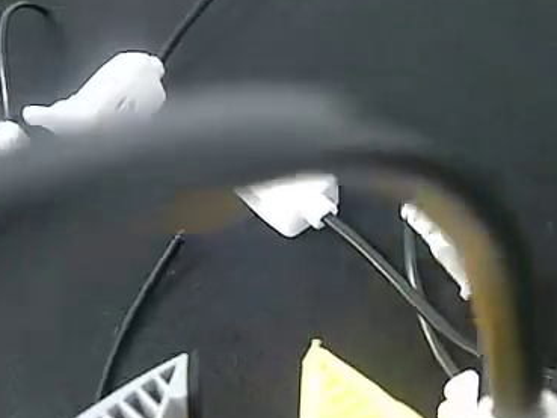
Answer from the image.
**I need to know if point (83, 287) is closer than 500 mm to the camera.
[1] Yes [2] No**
[1] Yes

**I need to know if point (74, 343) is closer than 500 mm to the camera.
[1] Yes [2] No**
[1] Yes

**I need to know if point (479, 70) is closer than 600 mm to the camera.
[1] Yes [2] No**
[1] Yes

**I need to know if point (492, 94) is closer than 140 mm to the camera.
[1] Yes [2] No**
[2] No

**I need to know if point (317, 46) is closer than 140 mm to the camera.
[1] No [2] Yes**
[1] No

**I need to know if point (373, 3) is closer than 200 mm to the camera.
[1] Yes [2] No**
[2] No

